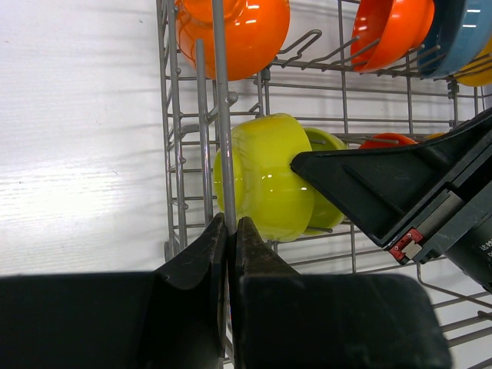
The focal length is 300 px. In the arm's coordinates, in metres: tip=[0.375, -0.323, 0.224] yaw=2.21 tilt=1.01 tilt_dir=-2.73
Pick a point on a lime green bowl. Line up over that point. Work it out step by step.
Lime green bowl: pixel (274, 196)
Where the gripper would land: (183, 216)
Error right in the image: about 0.044 m
Error up in the image: about 0.016 m
Image right, in the arm's axes = (cos(yaw), sin(yaw)) = (cos(2.21), sin(2.21)) = (-0.597, 0.803)
Image up, in the arm's axes = (-sin(yaw), cos(yaw)) = (-0.803, -0.597)
Move = error right * image right + error up * image up = 0.044 * (-0.597, 0.803) + 0.016 * (-0.803, -0.597) = (-0.039, 0.026) m
Goal = tip + move = (0.375, -0.323) + (-0.039, 0.026) = (0.336, -0.297) m
Distance to move = sqrt((-0.039)^2 + 0.026^2) = 0.047 m
Lined up before moving (within 0.02 m)? 0.047 >= 0.02, so no
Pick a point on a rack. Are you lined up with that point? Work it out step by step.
Rack: pixel (205, 122)
Where the gripper would land: (183, 216)
Error right in the image: about -0.015 m, after correcting for the viewing angle (in raw pixels, the point is right of the landing spot)
Error up in the image: about 0.050 m
Image right, in the arm's axes = (cos(yaw), sin(yaw)) = (cos(2.21), sin(2.21)) = (-0.597, 0.803)
Image up, in the arm's axes = (-sin(yaw), cos(yaw)) = (-0.803, -0.597)
Move = error right * image right + error up * image up = -0.015 * (-0.597, 0.803) + 0.050 * (-0.803, -0.597) = (-0.031, -0.042) m
Goal = tip + move = (0.375, -0.323) + (-0.031, -0.042) = (0.344, -0.365) m
Distance to move = sqrt((-0.031)^2 + (-0.042)^2) = 0.052 m
Lined up (within 0.02 m)? 0.052 >= 0.02, so no
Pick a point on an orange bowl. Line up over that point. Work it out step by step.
Orange bowl: pixel (392, 137)
Where the gripper would land: (183, 216)
Error right in the image: about 0.197 m
Error up in the image: about 0.080 m
Image right, in the arm's axes = (cos(yaw), sin(yaw)) = (cos(2.21), sin(2.21)) = (-0.597, 0.803)
Image up, in the arm's axes = (-sin(yaw), cos(yaw)) = (-0.803, -0.597)
Move = error right * image right + error up * image up = 0.197 * (-0.597, 0.803) + 0.080 * (-0.803, -0.597) = (-0.182, 0.110) m
Goal = tip + move = (0.375, -0.323) + (-0.182, 0.110) = (0.193, -0.213) m
Distance to move = sqrt((-0.182)^2 + 0.110^2) = 0.213 m
Lined up before moving (within 0.02 m)? 0.213 >= 0.02, so no
